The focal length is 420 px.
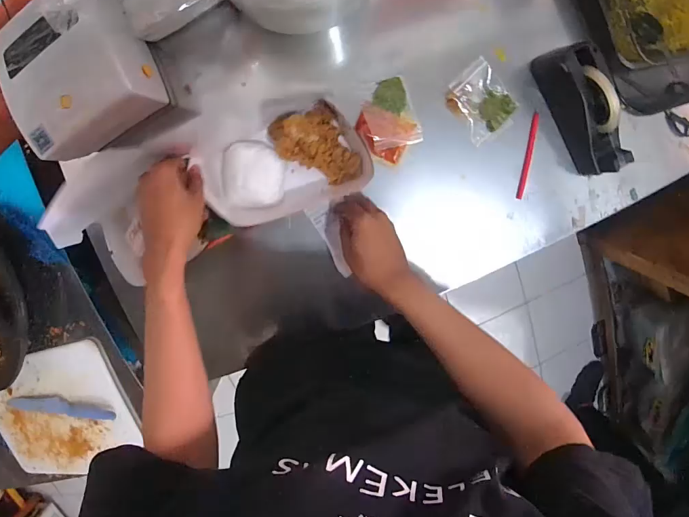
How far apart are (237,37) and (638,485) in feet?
2.80

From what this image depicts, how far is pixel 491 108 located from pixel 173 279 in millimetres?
484

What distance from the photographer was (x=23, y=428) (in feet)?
2.20

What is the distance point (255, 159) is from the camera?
49.6cm

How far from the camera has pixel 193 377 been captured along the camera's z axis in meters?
0.40

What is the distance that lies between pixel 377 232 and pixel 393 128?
15.9cm

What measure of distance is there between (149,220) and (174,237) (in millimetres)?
39

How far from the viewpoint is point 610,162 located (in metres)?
0.52

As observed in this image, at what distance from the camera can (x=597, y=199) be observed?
1.975ft

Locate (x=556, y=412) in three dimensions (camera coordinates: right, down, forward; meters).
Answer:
(0.209, 0.150, 0.348)

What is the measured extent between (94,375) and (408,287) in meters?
0.56

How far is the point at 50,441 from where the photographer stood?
680 millimetres

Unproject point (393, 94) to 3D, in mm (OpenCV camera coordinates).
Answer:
(71, -228, 548)

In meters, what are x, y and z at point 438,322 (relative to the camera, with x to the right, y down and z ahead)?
(0.107, 0.073, 0.465)

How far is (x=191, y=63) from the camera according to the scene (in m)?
0.66

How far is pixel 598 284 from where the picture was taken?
4.798 feet

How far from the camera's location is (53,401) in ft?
2.12

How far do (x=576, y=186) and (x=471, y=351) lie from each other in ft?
1.20
